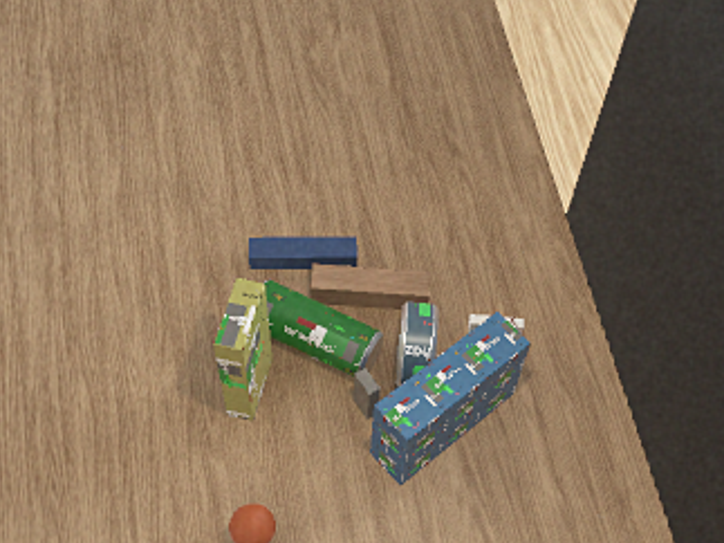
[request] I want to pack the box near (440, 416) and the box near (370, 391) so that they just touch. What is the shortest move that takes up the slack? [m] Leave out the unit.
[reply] 0.027
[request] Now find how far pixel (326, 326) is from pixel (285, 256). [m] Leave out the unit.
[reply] 0.115
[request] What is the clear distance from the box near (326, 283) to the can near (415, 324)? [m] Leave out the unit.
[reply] 0.024
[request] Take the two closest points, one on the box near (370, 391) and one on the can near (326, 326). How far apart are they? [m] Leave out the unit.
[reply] 0.008
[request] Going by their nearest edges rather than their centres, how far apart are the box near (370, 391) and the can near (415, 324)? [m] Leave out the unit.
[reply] 0.024
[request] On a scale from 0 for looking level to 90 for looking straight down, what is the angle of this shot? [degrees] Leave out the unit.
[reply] 57
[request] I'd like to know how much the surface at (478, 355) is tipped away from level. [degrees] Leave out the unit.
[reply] 0
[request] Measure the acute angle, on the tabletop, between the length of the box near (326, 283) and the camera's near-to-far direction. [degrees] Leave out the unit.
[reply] 89
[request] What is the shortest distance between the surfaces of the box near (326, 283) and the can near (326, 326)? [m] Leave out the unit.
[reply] 0.012
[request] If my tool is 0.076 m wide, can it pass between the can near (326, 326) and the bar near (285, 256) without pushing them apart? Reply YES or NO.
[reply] NO.
